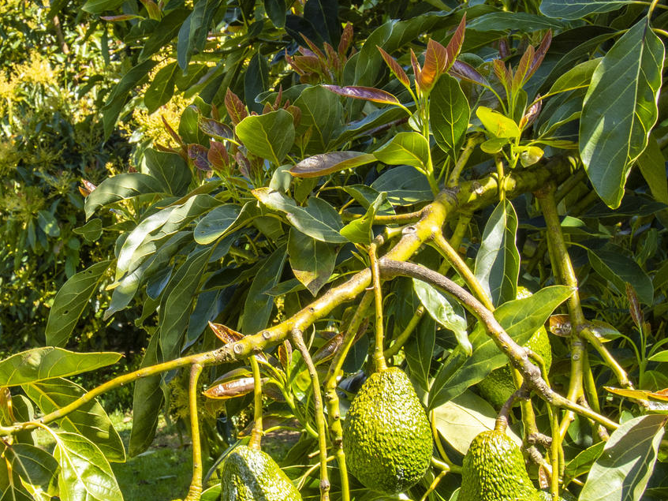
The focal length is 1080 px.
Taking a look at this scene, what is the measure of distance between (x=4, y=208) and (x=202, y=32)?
4.21 metres

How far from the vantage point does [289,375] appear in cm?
106

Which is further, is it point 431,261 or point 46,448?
point 431,261

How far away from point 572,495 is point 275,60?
5.36 feet

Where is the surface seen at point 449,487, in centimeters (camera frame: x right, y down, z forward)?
(11, 24, 114)

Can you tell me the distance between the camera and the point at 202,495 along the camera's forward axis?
104cm

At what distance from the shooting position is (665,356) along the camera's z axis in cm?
117

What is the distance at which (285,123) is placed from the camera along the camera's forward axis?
1.29 m

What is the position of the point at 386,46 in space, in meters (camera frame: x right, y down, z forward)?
(0.08, -0.35, 1.89)

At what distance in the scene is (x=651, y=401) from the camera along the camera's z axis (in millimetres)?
983

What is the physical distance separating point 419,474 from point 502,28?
0.83 meters

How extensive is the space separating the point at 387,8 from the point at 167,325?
1.48m

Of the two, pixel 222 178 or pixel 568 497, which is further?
pixel 222 178

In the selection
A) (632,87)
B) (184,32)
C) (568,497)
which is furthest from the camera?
(184,32)

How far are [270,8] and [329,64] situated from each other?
631 mm

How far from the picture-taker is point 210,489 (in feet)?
3.96

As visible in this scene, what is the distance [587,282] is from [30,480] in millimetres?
1358

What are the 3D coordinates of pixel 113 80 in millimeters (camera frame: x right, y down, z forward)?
(-971, -753, 4686)

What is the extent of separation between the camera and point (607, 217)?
1770 millimetres

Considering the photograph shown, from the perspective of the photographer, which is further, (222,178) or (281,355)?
(222,178)

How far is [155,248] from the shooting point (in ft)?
4.64

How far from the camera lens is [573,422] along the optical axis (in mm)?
1402

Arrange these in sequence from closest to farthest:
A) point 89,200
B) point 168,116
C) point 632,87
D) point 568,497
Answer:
1. point 568,497
2. point 632,87
3. point 89,200
4. point 168,116
